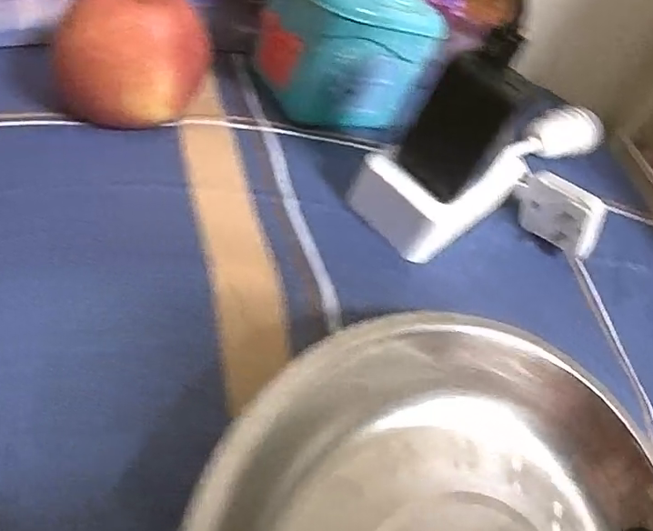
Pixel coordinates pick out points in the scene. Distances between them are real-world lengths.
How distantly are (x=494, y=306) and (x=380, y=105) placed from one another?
129 mm

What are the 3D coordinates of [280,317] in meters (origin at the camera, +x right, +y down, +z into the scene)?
(-0.017, 0.020, 0.207)

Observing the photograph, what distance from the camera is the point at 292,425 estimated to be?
162 millimetres

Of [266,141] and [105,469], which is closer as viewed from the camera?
[105,469]

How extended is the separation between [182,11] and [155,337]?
0.156 meters

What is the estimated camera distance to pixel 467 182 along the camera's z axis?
0.812 ft

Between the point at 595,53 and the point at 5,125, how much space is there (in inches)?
20.78

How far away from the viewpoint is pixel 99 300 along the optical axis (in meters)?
0.186

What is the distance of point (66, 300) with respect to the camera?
0.597ft

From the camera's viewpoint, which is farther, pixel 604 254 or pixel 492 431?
pixel 604 254

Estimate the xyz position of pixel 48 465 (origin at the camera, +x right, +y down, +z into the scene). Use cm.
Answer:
(-8.3, 5.8, 14.4)

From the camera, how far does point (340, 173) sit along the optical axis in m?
0.291

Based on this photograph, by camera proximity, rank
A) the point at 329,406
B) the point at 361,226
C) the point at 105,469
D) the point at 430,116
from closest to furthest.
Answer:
the point at 105,469, the point at 329,406, the point at 430,116, the point at 361,226

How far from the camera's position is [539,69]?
1.681 ft

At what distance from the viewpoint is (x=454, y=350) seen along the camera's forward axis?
0.207 meters

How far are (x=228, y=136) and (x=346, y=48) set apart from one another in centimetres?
7.6

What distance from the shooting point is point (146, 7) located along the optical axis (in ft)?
0.739

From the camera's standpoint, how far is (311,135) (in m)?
0.303

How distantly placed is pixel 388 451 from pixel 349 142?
182 millimetres

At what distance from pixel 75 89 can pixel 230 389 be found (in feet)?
0.513

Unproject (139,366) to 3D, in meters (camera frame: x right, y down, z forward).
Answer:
(-0.062, 0.033, 0.176)

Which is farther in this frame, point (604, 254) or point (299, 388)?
point (604, 254)

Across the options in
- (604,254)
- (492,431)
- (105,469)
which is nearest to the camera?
(105,469)
